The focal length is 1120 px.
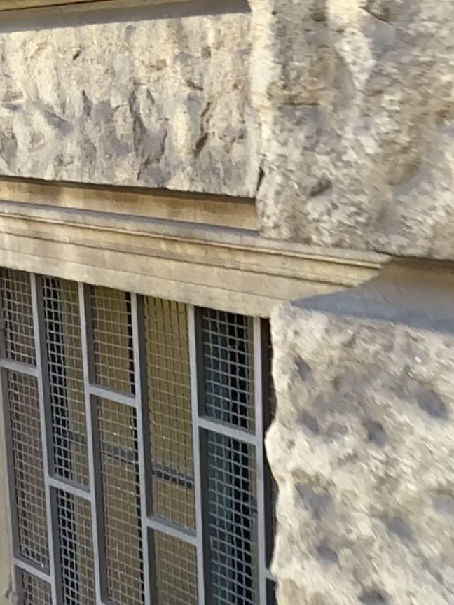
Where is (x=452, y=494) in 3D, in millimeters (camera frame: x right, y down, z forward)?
(191, 163, 934)

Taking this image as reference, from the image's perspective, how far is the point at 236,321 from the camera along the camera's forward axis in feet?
6.67

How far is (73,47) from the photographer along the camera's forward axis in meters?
1.87

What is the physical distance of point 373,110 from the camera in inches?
37.4

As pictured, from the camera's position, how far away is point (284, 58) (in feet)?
3.31

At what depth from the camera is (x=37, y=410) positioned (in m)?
2.53

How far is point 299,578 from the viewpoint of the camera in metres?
1.11

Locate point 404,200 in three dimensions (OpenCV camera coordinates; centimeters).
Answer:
(15, -9, 94)

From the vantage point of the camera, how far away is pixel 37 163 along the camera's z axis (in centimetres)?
198

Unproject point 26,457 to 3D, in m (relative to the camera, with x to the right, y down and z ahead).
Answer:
(-0.46, 0.36, 2.59)

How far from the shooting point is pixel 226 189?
1.62 meters

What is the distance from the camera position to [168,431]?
216 centimetres
